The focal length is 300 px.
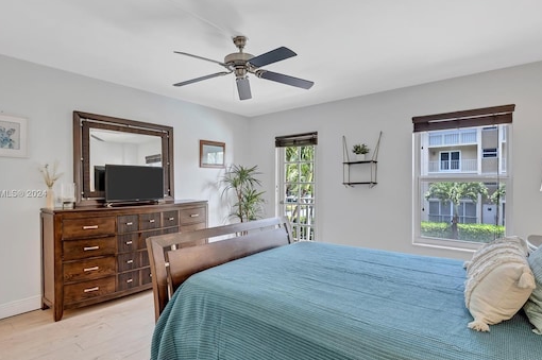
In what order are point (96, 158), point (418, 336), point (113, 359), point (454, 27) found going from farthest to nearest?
point (96, 158) > point (454, 27) > point (113, 359) > point (418, 336)

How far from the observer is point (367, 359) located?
3.72ft

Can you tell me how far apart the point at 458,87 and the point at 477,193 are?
4.10 feet

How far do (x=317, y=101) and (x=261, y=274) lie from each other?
3406 millimetres

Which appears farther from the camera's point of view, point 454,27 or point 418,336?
point 454,27

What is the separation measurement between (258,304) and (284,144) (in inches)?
155

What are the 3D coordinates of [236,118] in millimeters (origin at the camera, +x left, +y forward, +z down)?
(640, 5467, -1097)

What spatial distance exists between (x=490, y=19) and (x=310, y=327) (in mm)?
2662

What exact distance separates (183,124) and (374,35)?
2882 millimetres

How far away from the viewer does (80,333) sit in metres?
2.49

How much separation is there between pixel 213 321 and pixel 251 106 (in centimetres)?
393

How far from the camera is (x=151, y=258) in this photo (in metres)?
1.83

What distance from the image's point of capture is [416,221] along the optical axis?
13.0ft

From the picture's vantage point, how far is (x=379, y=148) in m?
4.22

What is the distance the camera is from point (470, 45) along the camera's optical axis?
291 cm

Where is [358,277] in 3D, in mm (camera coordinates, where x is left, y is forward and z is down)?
(-539, 1900, 613)

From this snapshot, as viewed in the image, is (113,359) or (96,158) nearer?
(113,359)

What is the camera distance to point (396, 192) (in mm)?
4063

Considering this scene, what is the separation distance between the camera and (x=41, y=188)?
3068 millimetres

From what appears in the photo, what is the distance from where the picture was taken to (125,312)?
9.66 feet

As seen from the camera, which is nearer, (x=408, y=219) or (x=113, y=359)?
(x=113, y=359)

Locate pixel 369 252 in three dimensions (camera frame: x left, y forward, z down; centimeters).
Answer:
(-82, 258, 61)

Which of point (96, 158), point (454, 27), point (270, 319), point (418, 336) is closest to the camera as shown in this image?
point (418, 336)
